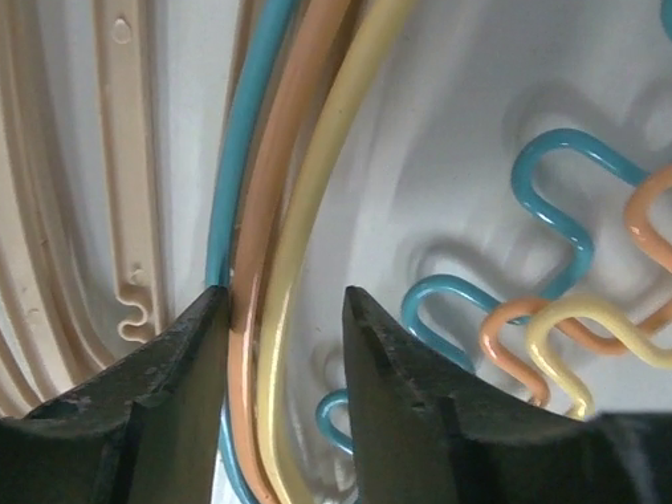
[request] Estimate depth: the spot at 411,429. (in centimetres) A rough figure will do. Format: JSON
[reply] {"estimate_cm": 6}
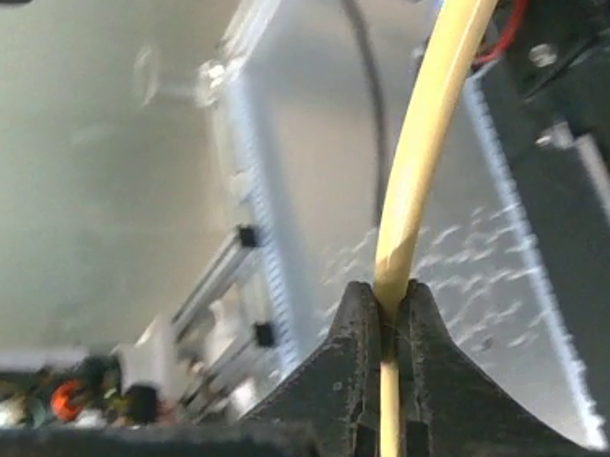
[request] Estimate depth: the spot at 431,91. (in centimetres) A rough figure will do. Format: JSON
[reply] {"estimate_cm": 11}
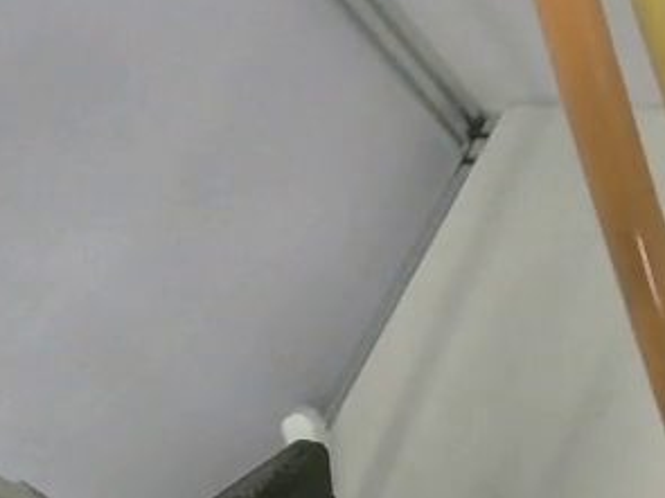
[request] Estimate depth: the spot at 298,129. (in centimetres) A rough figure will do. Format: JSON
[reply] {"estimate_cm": 86}
